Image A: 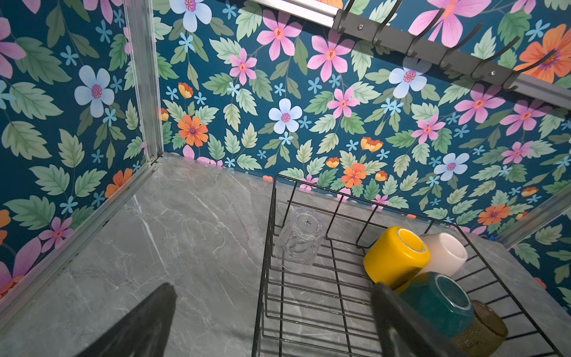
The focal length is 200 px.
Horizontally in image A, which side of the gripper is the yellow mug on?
Right
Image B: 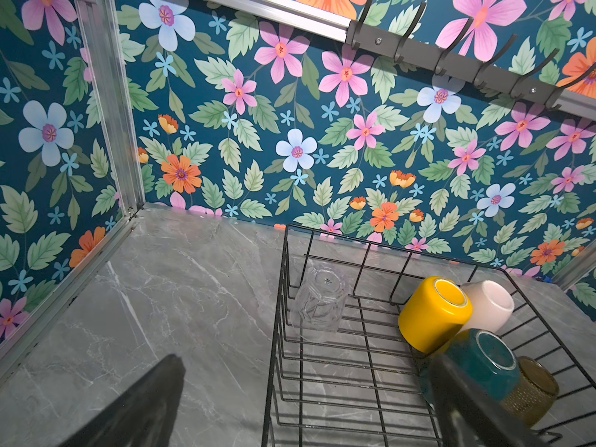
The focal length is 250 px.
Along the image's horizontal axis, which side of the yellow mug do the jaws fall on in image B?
Left
